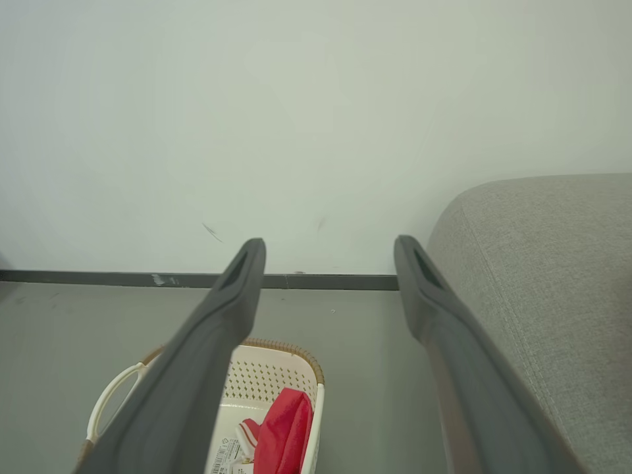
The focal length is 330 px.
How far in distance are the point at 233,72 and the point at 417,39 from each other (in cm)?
29.3

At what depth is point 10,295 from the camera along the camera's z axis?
927 mm

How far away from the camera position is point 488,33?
1.463 feet

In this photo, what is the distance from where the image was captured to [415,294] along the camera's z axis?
85mm

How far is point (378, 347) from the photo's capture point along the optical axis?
0.65 metres

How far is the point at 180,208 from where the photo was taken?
726 mm

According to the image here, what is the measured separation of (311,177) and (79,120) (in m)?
0.48

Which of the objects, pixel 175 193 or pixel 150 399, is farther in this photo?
pixel 175 193

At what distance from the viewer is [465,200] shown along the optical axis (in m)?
0.44

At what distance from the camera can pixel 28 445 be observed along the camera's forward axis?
22.15 inches

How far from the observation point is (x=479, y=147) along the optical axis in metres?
0.55

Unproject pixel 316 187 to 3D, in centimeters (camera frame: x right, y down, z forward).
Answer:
(0.2, -9.8, 64.4)

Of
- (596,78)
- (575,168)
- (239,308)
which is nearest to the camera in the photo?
(239,308)

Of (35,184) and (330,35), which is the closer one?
(330,35)

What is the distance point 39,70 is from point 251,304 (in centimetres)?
77.8

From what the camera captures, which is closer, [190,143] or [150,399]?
[150,399]

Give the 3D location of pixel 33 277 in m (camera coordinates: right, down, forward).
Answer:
(-0.852, 0.123, 0.955)

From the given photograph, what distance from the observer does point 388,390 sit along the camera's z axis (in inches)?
22.79

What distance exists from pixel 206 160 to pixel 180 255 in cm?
28.8

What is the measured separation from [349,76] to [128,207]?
57.3 centimetres

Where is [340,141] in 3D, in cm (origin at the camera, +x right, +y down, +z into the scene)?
(4.5, -17.0, 57.8)

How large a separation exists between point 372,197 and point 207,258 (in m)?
0.44

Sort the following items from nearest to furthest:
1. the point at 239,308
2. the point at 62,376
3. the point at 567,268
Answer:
the point at 239,308 → the point at 567,268 → the point at 62,376
